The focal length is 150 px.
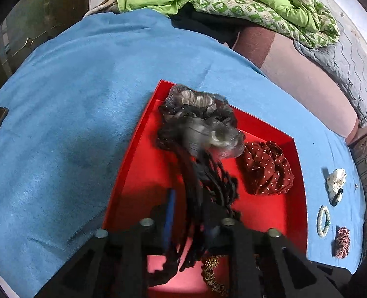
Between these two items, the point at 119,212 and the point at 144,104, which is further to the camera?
the point at 144,104

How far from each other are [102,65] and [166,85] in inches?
5.50

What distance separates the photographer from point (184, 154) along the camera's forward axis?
119 mm

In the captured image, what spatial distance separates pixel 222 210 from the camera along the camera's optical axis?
0.280 feet

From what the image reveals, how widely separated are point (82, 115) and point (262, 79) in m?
0.449

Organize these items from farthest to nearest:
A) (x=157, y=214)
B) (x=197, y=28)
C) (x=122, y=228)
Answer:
(x=197, y=28), (x=122, y=228), (x=157, y=214)

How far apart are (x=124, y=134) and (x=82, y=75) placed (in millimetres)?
145

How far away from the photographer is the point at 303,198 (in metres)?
0.158

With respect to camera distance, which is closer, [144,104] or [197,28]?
[144,104]

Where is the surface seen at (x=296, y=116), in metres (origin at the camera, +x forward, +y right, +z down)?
(0.336, 0.321, -0.094)

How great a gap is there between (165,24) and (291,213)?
1.779 feet

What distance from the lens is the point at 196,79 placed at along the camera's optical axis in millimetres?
254

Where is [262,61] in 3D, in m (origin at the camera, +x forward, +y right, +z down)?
(0.396, 0.260, -0.298)

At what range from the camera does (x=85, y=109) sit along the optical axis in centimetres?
16.2

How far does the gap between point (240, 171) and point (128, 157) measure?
13.4 cm

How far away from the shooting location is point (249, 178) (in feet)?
0.572

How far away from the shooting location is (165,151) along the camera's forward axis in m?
0.165

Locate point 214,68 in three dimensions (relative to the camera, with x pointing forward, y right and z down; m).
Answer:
(0.301, 0.069, -0.183)

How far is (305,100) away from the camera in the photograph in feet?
1.395

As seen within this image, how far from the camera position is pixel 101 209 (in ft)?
0.387

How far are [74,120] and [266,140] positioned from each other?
284mm

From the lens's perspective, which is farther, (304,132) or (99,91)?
(304,132)

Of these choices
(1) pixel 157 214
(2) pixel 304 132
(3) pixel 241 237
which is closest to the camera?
(3) pixel 241 237
